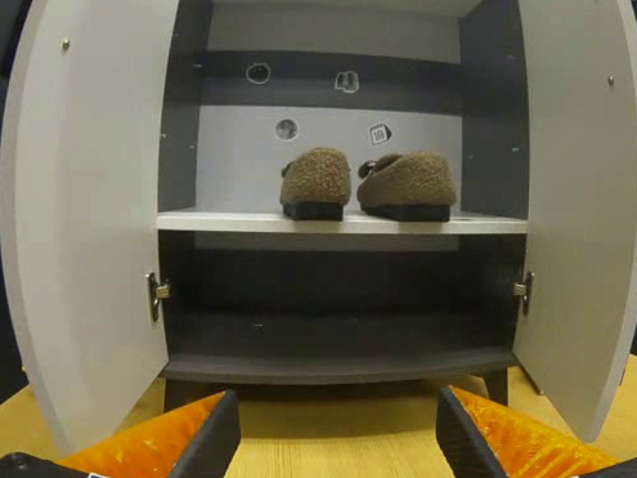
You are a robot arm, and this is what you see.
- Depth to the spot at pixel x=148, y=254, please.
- The depth is 39.5 centimeters.
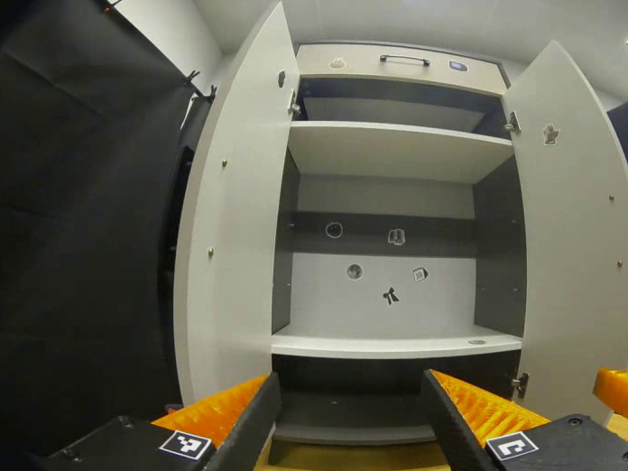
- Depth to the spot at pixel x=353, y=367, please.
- The depth is 58.8 centimeters.
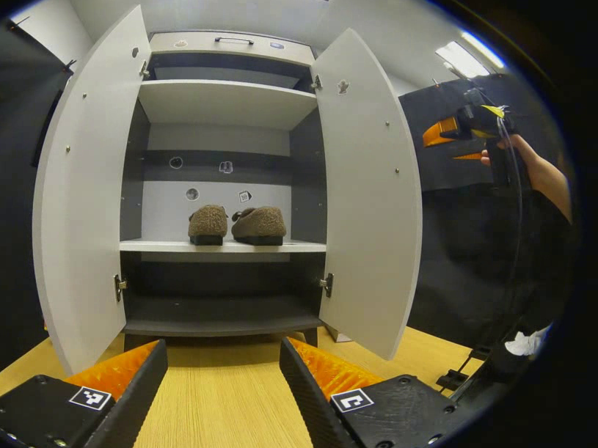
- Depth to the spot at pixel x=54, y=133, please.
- The depth is 11.5 centimeters.
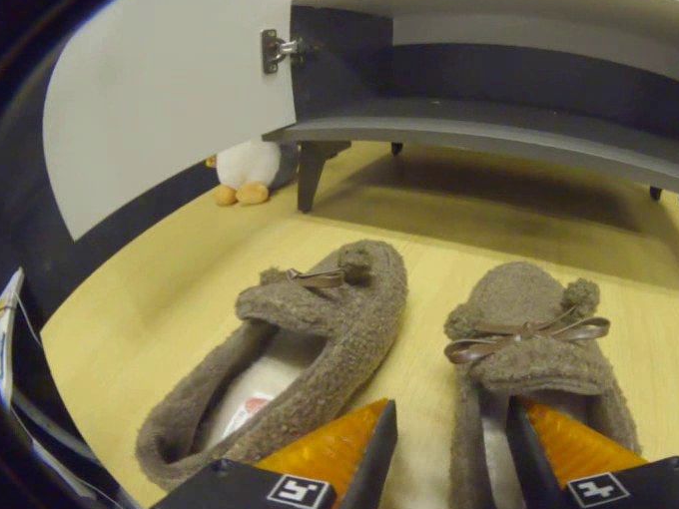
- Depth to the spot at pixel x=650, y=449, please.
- The depth is 8.5 centimeters.
